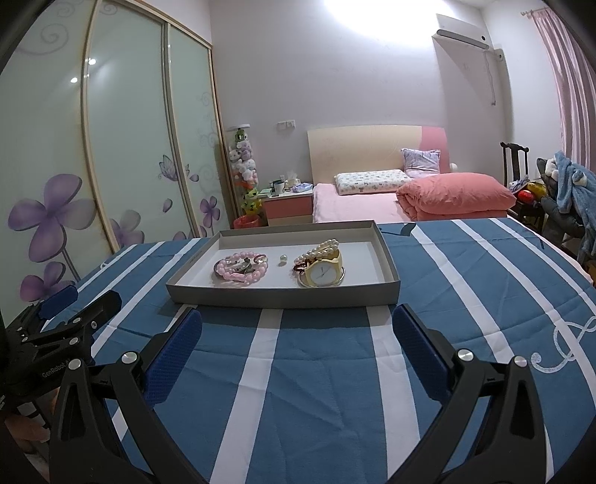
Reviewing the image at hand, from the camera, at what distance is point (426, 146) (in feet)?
6.345

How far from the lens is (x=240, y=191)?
2230 millimetres

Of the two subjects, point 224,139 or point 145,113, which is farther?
point 224,139

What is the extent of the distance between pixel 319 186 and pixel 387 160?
2.444 feet

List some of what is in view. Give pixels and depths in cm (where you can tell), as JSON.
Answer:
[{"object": "shallow grey tray", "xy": [283, 296], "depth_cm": 27.2}, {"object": "pink bead bracelet", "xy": [242, 270]}, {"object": "loose pearl", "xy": [283, 257], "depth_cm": 39.5}, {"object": "white pearl string", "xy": [322, 248]}, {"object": "yellow watch", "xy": [323, 274], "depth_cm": 30.3}]

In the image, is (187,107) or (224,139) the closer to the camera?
(187,107)

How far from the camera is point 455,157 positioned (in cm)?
199.3

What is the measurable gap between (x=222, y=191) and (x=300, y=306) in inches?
84.77

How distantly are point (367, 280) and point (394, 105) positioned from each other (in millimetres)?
2308

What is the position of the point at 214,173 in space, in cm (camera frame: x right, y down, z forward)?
(-79.4, -65.0, 203.6)

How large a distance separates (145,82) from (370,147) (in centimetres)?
201.7

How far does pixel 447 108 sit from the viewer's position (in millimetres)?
1793

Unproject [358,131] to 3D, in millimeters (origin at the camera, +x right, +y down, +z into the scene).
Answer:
(595, -1071, 2003)

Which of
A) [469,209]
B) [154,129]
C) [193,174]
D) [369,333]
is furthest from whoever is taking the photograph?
[193,174]

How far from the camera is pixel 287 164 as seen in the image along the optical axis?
226.0cm

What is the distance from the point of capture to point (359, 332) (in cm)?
23.1

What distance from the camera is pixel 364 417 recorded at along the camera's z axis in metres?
0.141

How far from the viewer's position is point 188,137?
5.122ft
